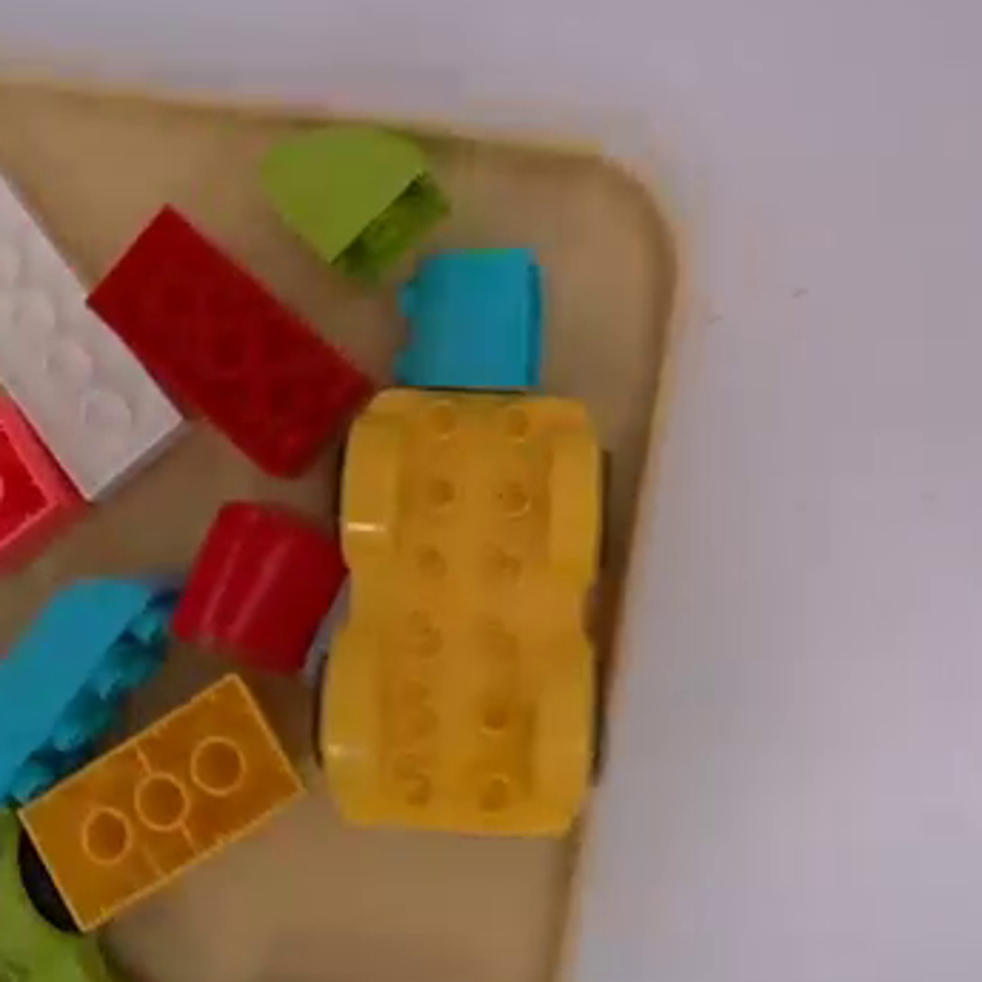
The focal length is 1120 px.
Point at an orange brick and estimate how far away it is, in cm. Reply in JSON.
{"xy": [164, 797], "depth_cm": 26.2}
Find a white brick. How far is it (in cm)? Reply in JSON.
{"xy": [35, 318], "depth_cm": 28.9}
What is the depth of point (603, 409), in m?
0.279
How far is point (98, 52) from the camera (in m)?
0.313
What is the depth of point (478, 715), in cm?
24.2
